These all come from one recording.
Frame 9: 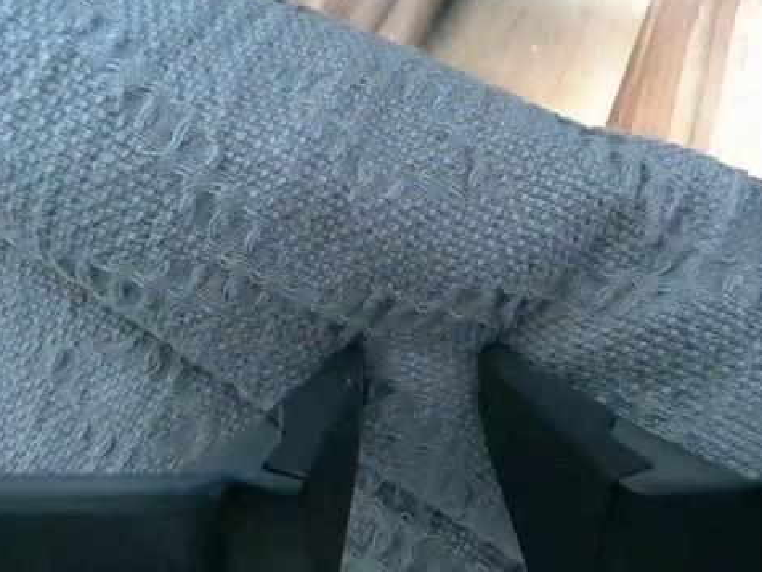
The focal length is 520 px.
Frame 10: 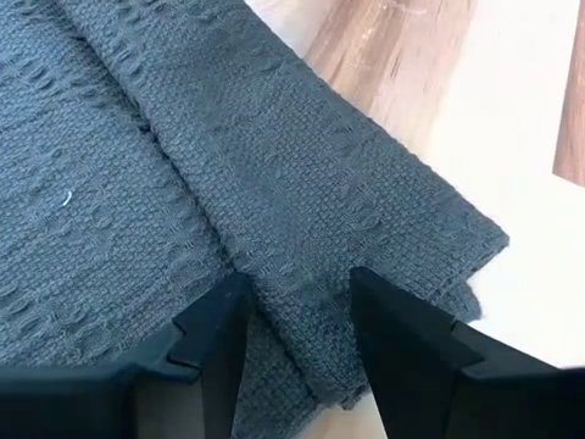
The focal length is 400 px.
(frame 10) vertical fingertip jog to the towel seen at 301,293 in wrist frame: 0.001 m down
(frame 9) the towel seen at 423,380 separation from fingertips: 0.006 m
